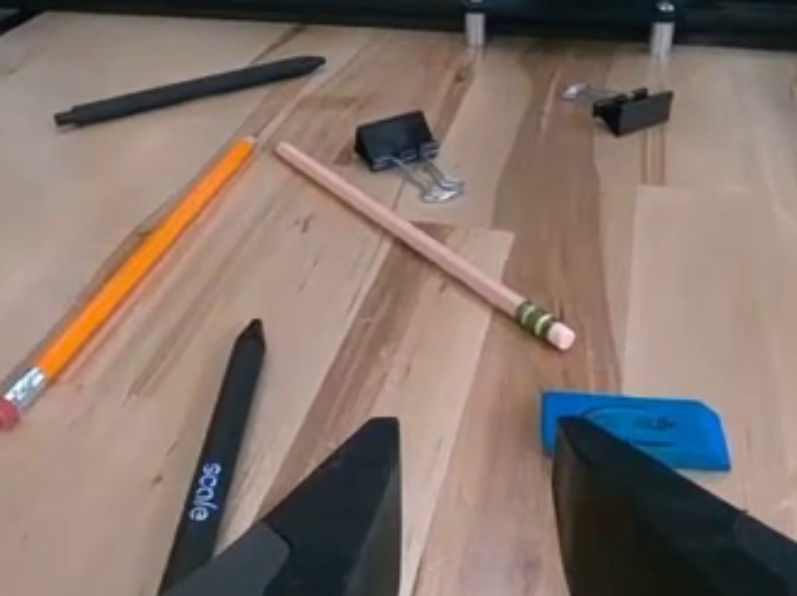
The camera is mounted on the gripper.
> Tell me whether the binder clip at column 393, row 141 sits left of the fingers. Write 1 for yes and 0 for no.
1
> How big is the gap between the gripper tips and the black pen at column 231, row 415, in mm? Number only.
130
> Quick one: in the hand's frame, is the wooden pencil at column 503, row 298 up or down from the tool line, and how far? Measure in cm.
down: 3.3
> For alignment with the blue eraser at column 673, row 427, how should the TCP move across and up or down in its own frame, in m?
right: 0.059 and down: 0.049
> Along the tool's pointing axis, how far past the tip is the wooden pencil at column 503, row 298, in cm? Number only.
15.2
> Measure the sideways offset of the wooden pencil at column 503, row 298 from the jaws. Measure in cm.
right: 1.9
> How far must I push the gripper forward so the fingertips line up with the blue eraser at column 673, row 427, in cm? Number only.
9.3
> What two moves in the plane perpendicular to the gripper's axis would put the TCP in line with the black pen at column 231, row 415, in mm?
left: 62 and down: 51
